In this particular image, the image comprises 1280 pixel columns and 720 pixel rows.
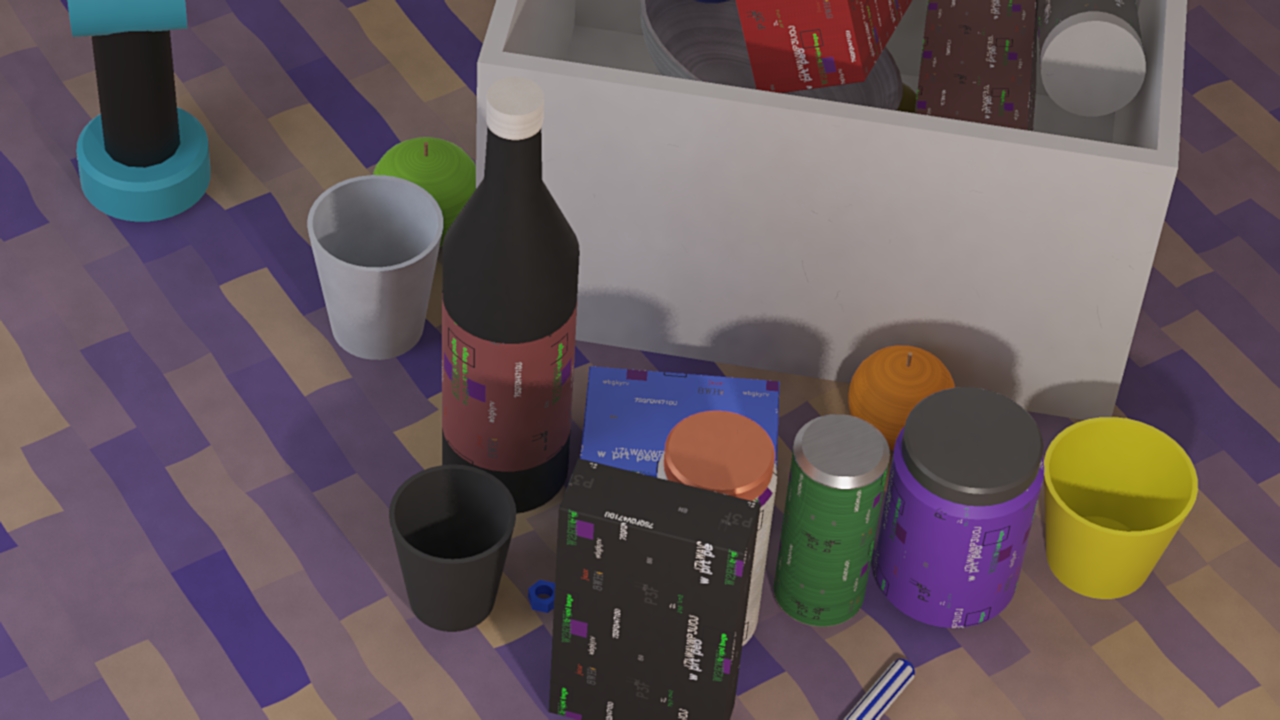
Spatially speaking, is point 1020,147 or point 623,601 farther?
point 1020,147

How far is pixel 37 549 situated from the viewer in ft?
5.45

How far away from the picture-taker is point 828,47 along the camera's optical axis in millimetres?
1676

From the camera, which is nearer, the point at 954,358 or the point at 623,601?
the point at 623,601

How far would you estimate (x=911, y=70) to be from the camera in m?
1.97

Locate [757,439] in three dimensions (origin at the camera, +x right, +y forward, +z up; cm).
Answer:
(6.3, 154.6, -4.3)

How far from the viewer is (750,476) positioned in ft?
5.01

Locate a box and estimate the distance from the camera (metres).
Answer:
(649,597), 1.501 metres

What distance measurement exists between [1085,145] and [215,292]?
557mm

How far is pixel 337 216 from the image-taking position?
5.756 feet

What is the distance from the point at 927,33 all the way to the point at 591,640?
46.7 centimetres

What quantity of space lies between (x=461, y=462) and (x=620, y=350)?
160 mm

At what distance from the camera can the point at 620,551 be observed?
148.0 cm

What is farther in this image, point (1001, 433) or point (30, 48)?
point (30, 48)

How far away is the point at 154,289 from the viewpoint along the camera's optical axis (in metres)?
1.80

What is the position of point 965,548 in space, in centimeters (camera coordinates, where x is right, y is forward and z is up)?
(18.1, 159.5, -10.5)

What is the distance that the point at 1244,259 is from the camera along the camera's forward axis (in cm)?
187.2

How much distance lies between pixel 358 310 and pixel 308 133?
217 millimetres

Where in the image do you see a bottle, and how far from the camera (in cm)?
[510, 311], 156.5 cm
